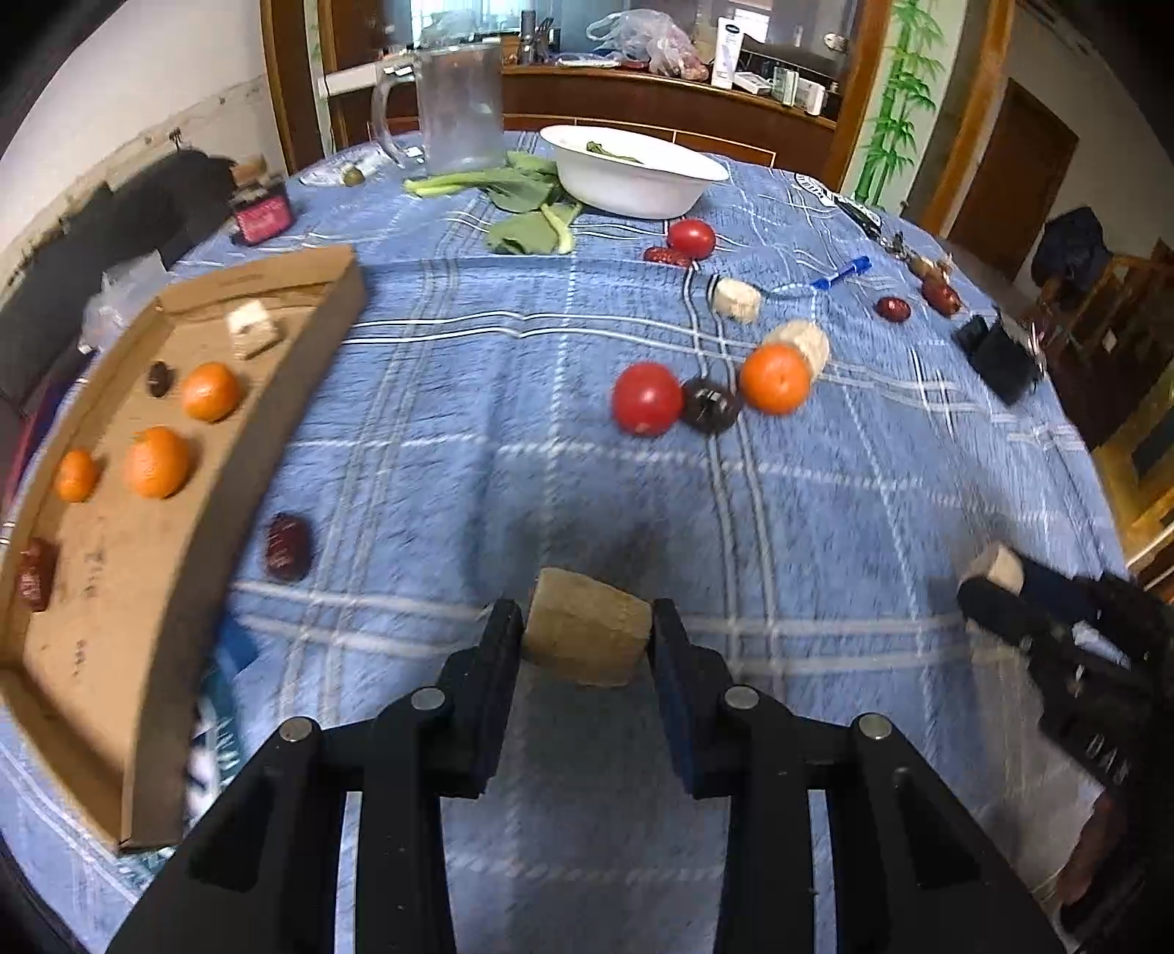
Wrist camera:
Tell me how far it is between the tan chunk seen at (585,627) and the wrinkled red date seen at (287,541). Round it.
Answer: 0.11 m
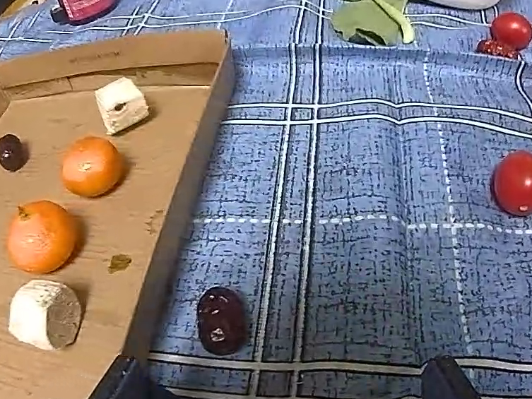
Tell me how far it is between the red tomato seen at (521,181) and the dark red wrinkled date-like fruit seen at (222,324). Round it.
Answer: 0.15 m
